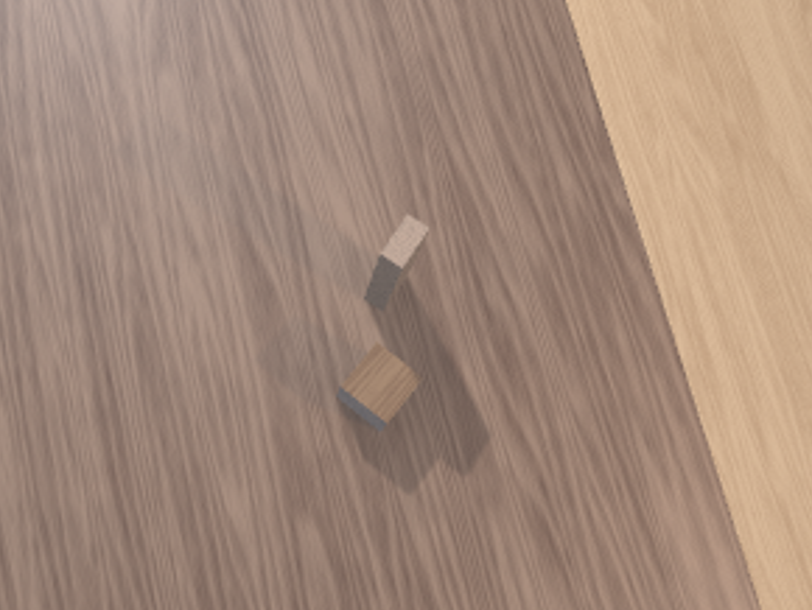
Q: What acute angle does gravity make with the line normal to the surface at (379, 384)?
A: Roughly 0 degrees.
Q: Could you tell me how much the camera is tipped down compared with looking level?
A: Roughly 73 degrees.
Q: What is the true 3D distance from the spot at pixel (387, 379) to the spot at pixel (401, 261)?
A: Roughly 0.116 m.
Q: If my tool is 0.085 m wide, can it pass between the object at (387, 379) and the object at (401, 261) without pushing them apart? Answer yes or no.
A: No.
